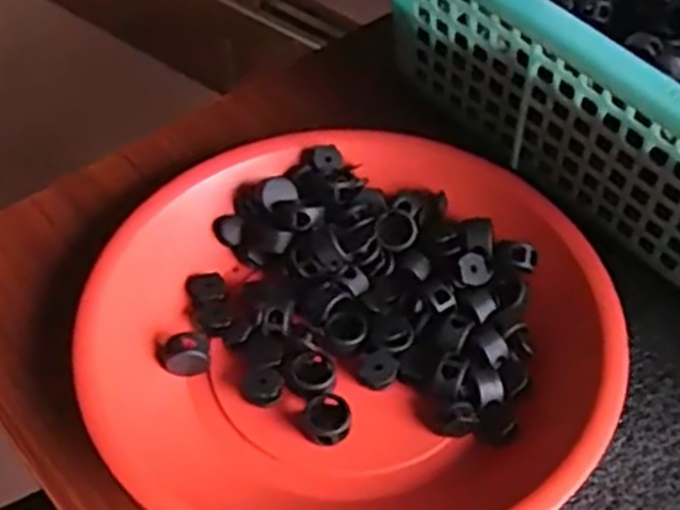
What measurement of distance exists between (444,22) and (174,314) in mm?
165

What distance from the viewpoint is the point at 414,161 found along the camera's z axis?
36.5 centimetres

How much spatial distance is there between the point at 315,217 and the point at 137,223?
72 mm

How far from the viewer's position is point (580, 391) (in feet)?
0.935

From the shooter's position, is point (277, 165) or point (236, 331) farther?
point (277, 165)

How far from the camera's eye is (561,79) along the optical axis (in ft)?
1.053

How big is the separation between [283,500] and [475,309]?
103 millimetres

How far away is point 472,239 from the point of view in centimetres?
32.6

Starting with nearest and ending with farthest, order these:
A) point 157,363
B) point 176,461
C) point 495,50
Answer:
1. point 176,461
2. point 157,363
3. point 495,50

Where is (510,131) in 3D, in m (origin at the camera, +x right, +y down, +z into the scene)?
(0.074, -0.053, 0.365)

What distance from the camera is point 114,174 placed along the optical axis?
383 millimetres

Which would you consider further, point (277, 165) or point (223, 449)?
point (277, 165)

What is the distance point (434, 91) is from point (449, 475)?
0.622 feet

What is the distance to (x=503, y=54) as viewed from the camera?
1.118 ft

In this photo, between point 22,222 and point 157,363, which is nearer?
point 157,363

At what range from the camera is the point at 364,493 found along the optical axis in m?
0.284

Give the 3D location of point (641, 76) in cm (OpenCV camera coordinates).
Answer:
(10.1, -5.9, 28.2)

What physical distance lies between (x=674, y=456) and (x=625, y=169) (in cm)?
11.0

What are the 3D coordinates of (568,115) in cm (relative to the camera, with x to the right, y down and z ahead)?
(9.0, -5.4, 33.1)

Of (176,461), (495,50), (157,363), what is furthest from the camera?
(495,50)

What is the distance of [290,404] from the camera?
12.02 inches

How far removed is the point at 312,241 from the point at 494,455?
10.7 centimetres

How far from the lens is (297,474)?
0.289 meters
